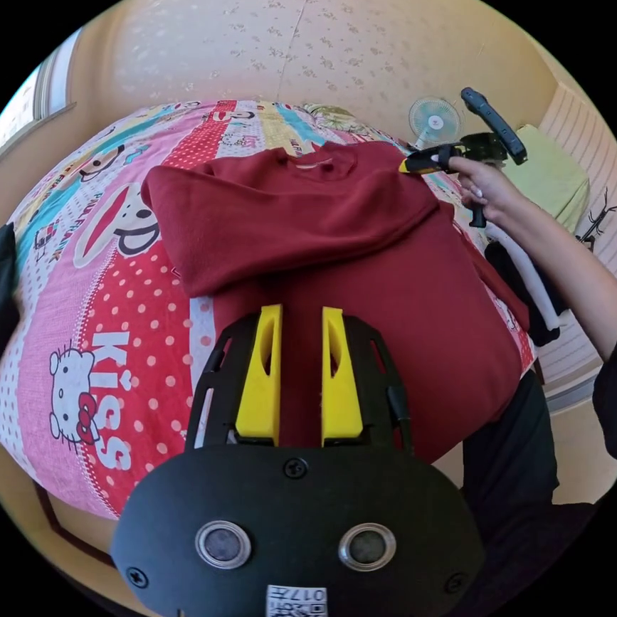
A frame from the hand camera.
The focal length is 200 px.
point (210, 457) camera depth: 2 inches
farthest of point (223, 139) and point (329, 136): Point (329, 136)
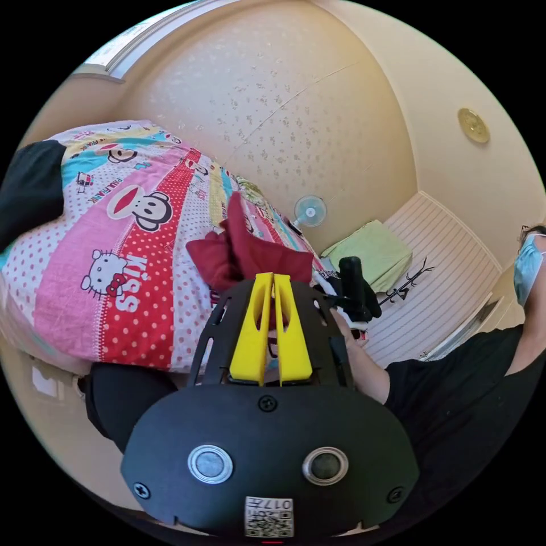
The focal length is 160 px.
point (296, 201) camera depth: 76 inches
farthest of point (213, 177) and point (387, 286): Point (387, 286)
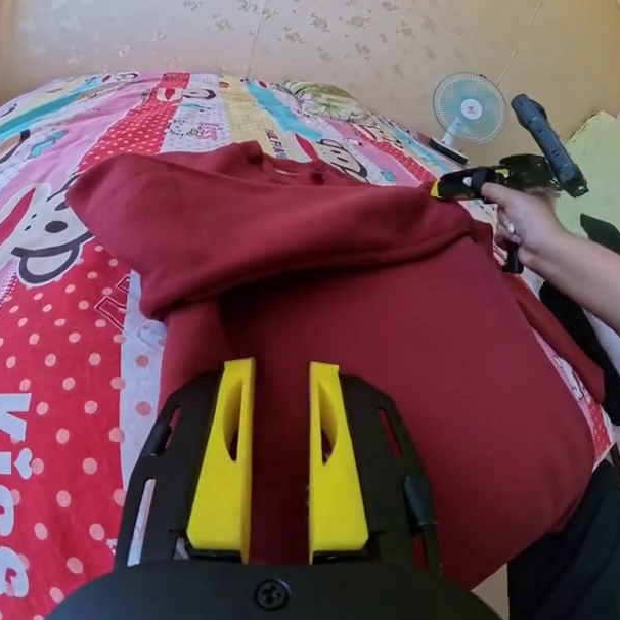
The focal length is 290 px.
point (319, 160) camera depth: 21 inches
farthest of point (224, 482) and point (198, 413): Point (198, 413)
